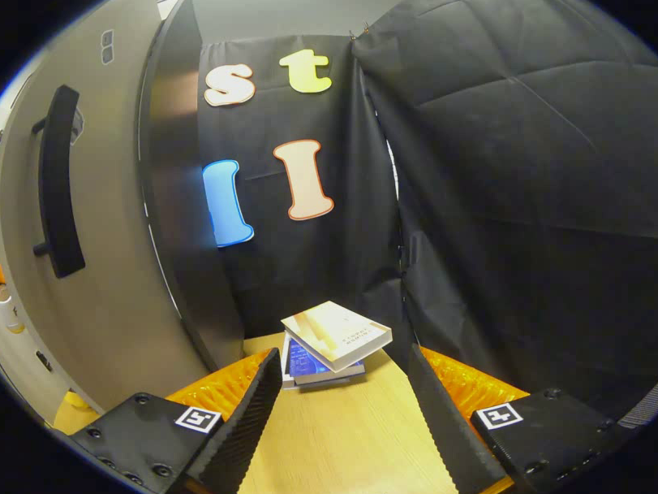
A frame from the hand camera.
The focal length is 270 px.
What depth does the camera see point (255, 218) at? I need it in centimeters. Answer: 77.6
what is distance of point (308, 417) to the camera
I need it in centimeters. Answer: 40.9
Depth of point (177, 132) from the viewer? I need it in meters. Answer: 0.357
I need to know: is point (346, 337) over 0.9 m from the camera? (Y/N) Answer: N
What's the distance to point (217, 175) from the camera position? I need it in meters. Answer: 0.687
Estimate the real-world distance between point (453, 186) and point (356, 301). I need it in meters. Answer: 0.587
